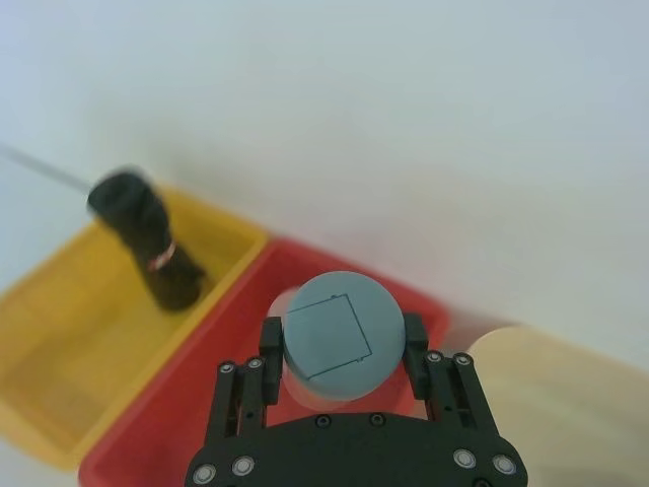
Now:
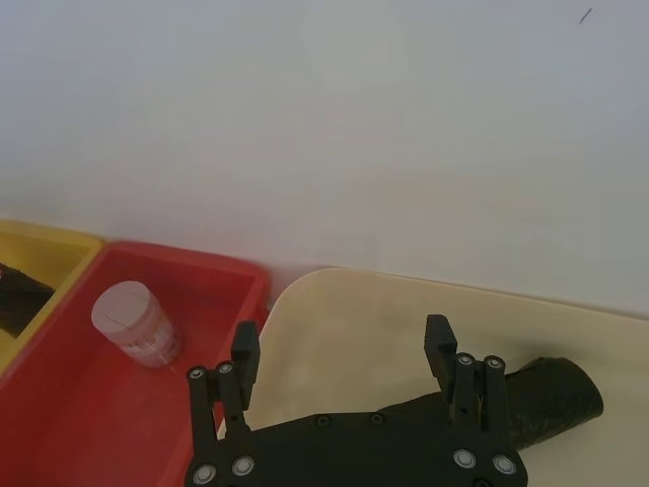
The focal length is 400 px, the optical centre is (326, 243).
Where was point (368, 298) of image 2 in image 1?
[558, 370]
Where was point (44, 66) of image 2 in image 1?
[324, 64]
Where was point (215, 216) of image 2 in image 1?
[420, 247]
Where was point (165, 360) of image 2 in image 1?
hidden
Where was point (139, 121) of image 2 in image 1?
[401, 139]
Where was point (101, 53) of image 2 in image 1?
[408, 66]
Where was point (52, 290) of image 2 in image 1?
[206, 277]
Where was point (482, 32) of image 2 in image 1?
out of view
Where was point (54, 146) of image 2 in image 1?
[275, 139]
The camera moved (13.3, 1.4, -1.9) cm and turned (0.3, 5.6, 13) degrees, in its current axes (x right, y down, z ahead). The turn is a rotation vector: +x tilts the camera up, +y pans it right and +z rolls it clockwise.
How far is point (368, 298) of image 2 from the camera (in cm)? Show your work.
Match in image 1: (558, 370)
Lens distortion: small
Corrected for the turn = (558, 370) rotated by (-0.3, -5.6, -13) degrees = (530, 317)
Disparity in x = 530 - 368 = 162 px
Pixels from centre = 530 - 326 = 204 px
Depth = (focal length * move right - pixels from centre * move ahead) / disparity = (400 * 13.3 - 204 * (-1.9)) / 162 = (5320 - (-387.6)) / 162 = 5707.6 / 162 = 35.2 cm
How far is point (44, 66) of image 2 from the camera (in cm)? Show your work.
Match in image 1: (324, 64)
Lens distortion: small
Corrected for the turn = (324, 64) rotated by (-0.3, -5.6, -13) degrees = (245, 74)
Disparity in x = 245 - 44 = 201 px
Pixels from centre = 245 - 326 = -81 px
Depth = (focal length * move right - pixels from centre * move ahead) / disparity = (400 * 13.3 - (-81) * (-1.9)) / 201 = (5320 - 153.9) / 201 = 5166.1 / 201 = 25.7 cm
